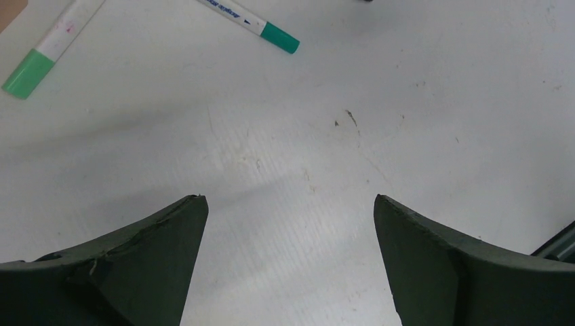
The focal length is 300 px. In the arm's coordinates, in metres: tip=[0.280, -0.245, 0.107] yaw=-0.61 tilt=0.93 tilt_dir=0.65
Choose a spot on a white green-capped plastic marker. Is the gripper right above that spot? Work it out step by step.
White green-capped plastic marker: at (32, 69)
Spot straight below the gripper: (247, 188)
Gap right in the image ≈ -0.135 m
Gap up in the image ≈ 0.078 m
Image right, in the arm's axes = (cos(yaw), sin(yaw)) = (cos(-0.61), sin(-0.61)) = (0.820, -0.573)
Image up, in the arm's axes = (-sin(yaw), cos(yaw)) = (0.573, 0.820)
Move = gap right * image right + gap up * image up = -0.135 * (0.820, -0.573) + 0.078 * (0.573, 0.820) = (-0.066, 0.141) m
New position = tip + move = (0.280, -0.245) + (-0.066, 0.141) = (0.214, -0.104) m
Distance to move = sqrt((-0.066)^2 + 0.141^2) = 0.156 m
Lined up (within 0.02 m)? 0.156 >= 0.02, so no
